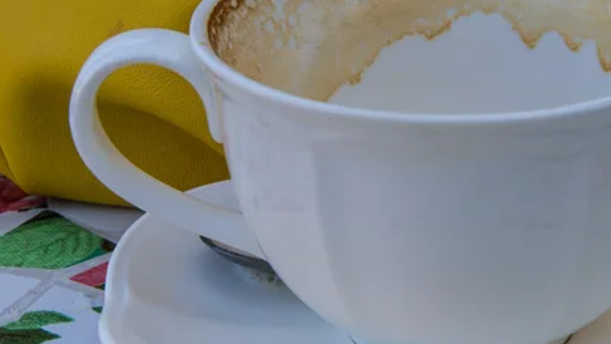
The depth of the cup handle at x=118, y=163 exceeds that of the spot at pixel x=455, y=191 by 2 inches.
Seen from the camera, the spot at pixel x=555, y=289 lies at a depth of 11 inches.
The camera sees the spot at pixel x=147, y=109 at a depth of 15 inches.
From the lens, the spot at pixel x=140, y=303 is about 12 inches away.
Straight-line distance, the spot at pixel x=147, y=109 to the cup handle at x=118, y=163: 3 inches.
